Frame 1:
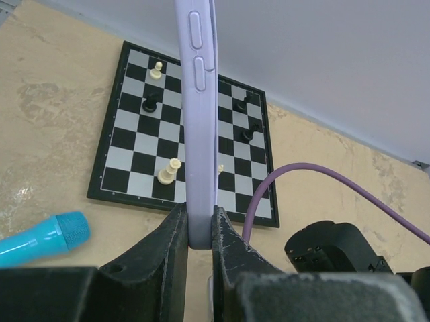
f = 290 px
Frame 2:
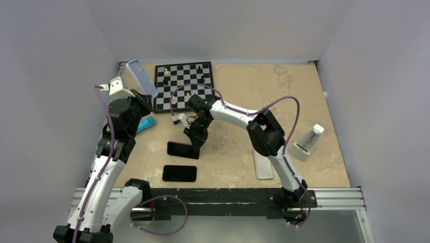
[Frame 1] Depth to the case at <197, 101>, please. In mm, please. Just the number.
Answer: 104
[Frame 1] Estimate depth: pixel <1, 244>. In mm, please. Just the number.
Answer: 309
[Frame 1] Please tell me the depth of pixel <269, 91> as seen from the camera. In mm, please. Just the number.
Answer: 684
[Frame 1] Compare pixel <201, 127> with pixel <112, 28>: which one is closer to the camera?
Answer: pixel <201, 127>
